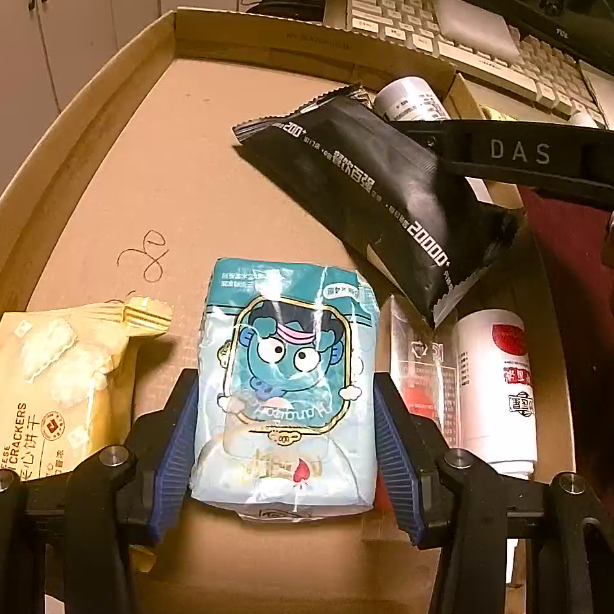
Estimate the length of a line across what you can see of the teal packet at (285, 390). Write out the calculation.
True span ≈ 4.9 cm
Edge pixels: (199, 385), (371, 396)
Span in pixels = √((371 - 199)² + (396 - 385)²) = 172 px
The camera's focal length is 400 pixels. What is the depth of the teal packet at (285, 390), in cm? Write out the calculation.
Depth = focal length · true span / span in pixels = 400 · 4.9 / 172 = 11.4 cm
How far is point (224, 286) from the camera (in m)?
0.126
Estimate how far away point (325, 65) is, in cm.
24.8
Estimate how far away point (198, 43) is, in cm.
23.9
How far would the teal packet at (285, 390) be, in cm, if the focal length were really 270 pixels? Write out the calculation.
Depth = focal length · true span / span in pixels = 270 · 4.9 / 172 = 7.7 cm
